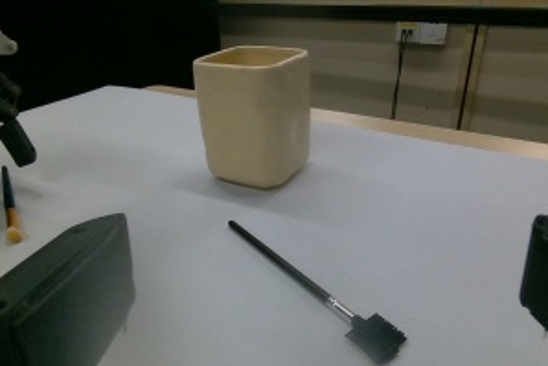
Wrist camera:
To shrink the gap between the cream square cup at [251, 78] and the brush at [376, 335], which way in the picture should the cream square cup at [251, 78] be slid, left or right?
right
If the picture were gradually cropped from its right side, which of the cream square cup at [251, 78] or the brush at [376, 335] would survive longer?
the cream square cup
